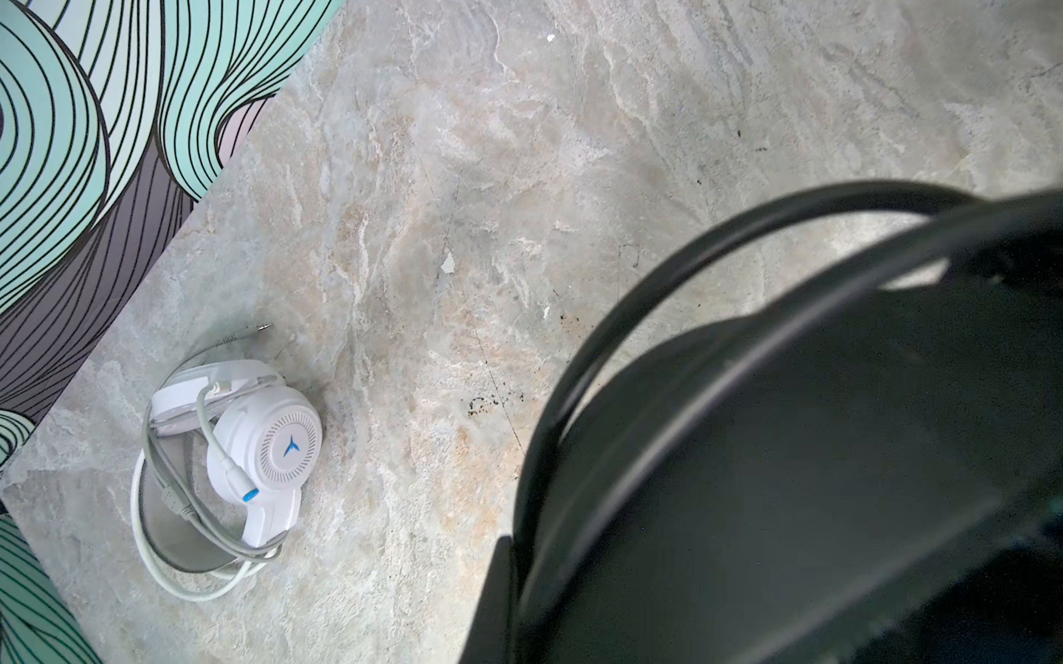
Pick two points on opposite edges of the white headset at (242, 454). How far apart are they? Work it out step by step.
True size ~ 21.9 cm
Opposite edges: (131, 516), (316, 413)
Size in pixels = sqrt((316 - 131)**2 + (516 - 413)**2) = 212 px
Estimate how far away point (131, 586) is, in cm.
41.3
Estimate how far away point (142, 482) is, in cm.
37.2
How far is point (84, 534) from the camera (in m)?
0.432
